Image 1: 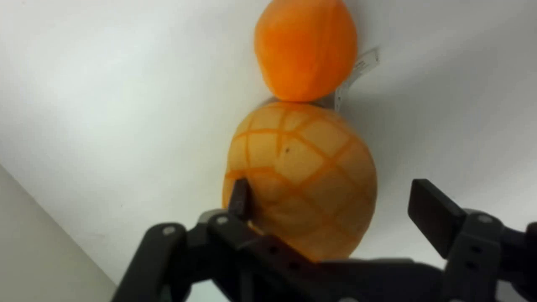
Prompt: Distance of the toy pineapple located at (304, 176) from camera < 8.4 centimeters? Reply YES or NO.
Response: NO

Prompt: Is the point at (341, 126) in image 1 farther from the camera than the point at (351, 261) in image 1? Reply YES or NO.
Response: YES

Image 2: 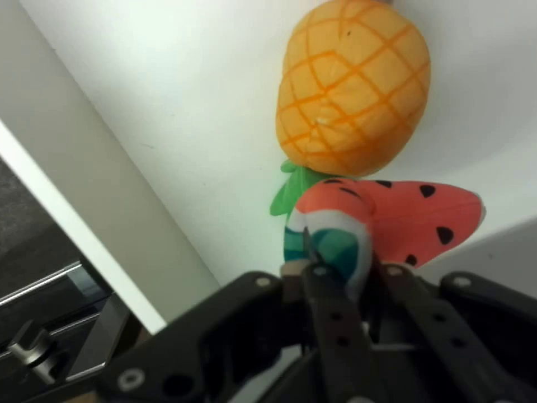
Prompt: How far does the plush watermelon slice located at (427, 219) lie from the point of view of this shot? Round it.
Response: roughly 17 centimeters

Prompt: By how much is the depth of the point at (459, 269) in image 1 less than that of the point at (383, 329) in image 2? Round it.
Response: 4 centimeters

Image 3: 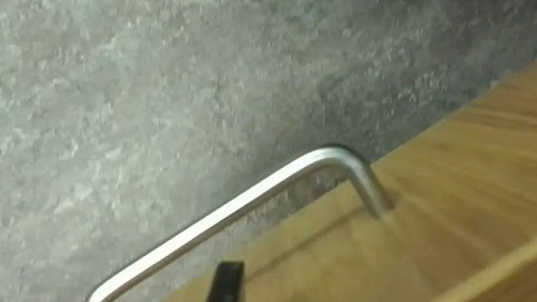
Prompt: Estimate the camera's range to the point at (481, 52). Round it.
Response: roughly 96 centimeters

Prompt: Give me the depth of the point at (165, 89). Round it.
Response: roughly 96 centimeters

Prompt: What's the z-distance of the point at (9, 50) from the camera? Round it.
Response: roughly 94 centimeters

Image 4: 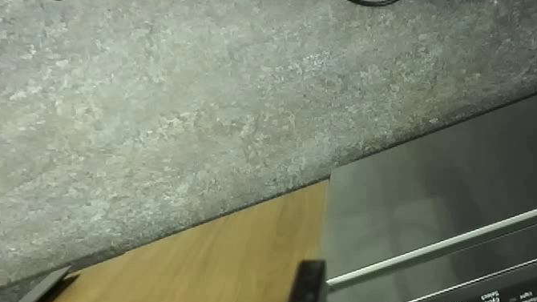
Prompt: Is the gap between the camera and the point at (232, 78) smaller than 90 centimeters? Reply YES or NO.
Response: NO

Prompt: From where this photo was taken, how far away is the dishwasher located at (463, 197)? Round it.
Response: roughly 72 centimeters

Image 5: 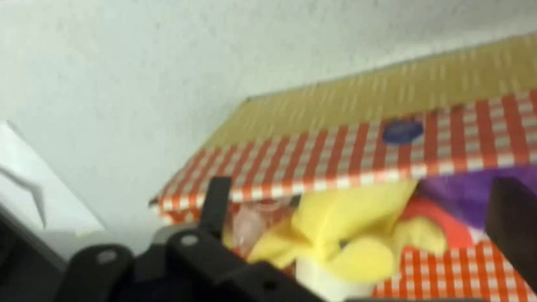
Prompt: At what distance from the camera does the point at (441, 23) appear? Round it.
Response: roughly 25 centimeters

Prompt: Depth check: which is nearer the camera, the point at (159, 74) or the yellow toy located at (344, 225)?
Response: the yellow toy located at (344, 225)

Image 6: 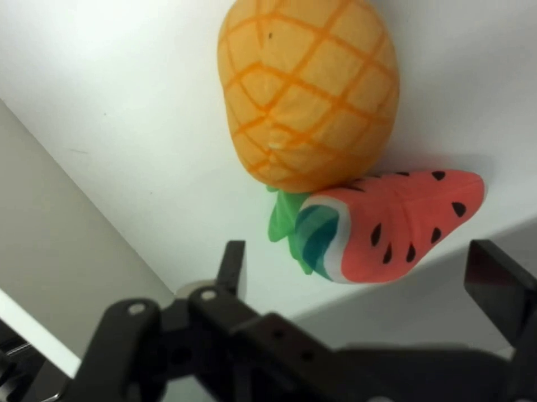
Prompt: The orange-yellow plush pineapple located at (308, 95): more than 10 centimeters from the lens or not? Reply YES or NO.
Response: YES

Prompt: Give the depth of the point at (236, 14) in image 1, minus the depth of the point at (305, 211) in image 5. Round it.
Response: -9 centimeters

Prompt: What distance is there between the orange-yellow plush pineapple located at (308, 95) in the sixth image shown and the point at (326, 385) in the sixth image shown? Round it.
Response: roughly 12 centimeters

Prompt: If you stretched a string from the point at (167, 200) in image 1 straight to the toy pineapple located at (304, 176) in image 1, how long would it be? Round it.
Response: roughly 11 centimeters

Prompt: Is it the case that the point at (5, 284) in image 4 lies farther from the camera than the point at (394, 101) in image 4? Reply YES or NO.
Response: YES

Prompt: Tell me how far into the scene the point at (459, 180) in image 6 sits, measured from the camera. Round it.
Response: roughly 22 centimeters

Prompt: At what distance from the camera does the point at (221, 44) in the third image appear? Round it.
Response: roughly 95 centimeters

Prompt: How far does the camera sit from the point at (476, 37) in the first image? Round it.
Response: roughly 18 centimeters

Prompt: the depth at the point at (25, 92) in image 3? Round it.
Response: roughly 95 centimeters

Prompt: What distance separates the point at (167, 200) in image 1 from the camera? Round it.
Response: roughly 21 centimeters

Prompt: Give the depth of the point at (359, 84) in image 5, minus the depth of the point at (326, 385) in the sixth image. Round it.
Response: 20 centimeters

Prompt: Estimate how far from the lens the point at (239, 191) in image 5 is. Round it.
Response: roughly 23 centimeters

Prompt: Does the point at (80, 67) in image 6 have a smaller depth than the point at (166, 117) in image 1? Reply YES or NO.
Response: NO

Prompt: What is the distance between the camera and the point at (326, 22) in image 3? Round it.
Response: roughly 95 centimeters

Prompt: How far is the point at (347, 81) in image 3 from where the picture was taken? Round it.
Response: roughly 96 centimeters

